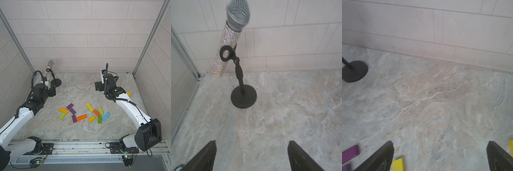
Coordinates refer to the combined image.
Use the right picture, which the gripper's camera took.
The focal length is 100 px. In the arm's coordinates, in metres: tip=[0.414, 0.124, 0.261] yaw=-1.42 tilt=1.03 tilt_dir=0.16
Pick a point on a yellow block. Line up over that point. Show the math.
Yellow block: at (397, 164)
Spot straight below the gripper: (442, 152)
Error right in the picture ≈ -0.130 m
Error up in the picture ≈ -0.029 m
Picture right, in the arm's axes = (cos(yaw), sin(yaw)) = (cos(-1.42), sin(-1.42)) = (0.150, -0.989)
Picture up, in the arm's axes = (-sin(yaw), cos(yaw)) = (0.989, 0.150)
Move = error right × picture right + error up × picture up = -0.130 × (0.150, -0.989) + (-0.029) × (0.989, 0.150) = (-0.048, 0.124) m
Goal = tip + move = (0.414, 0.124) + (-0.048, 0.124) = (0.366, 0.248) m
Distance to move = √((-0.048)² + 0.124²) = 0.133 m
Lined up to begin with (within 0.02 m)? 0.133 ≥ 0.02, so no
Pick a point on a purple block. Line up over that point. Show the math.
Purple block: at (346, 155)
Spot straight below the gripper: (442, 152)
Error right in the picture ≈ -0.293 m
Error up in the picture ≈ -0.009 m
Picture right, in the arm's axes = (cos(yaw), sin(yaw)) = (cos(-1.42), sin(-1.42)) = (0.150, -0.989)
Picture up, in the arm's axes = (-sin(yaw), cos(yaw)) = (0.989, 0.150)
Move = error right × picture right + error up × picture up = -0.293 × (0.150, -0.989) + (-0.009) × (0.989, 0.150) = (-0.053, 0.288) m
Goal = tip + move = (0.414, 0.124) + (-0.053, 0.288) = (0.361, 0.412) m
Distance to move = √((-0.053)² + 0.288²) = 0.293 m
Lined up to begin with (within 0.02 m)? 0.293 ≥ 0.02, so no
